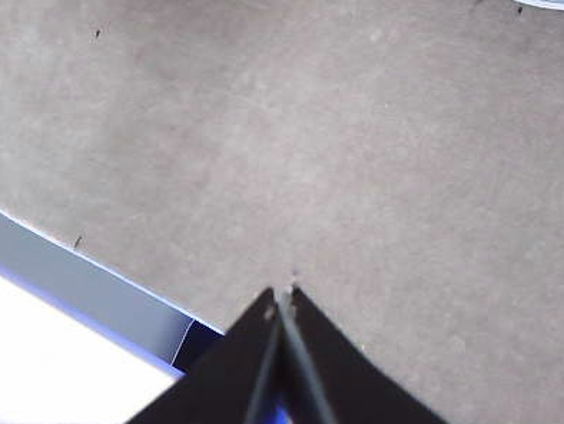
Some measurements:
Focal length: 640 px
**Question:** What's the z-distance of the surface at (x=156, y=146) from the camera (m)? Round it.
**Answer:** Around 0.45 meters.

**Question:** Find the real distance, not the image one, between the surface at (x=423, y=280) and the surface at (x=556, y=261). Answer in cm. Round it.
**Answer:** Around 7 centimeters.

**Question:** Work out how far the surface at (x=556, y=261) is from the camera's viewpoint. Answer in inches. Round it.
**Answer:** Around 14 inches.

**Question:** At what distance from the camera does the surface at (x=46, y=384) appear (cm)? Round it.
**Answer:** Around 47 centimeters.

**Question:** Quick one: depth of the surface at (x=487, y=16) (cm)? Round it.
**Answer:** Around 39 centimeters.

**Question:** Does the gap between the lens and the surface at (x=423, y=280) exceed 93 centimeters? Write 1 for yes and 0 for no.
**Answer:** 0

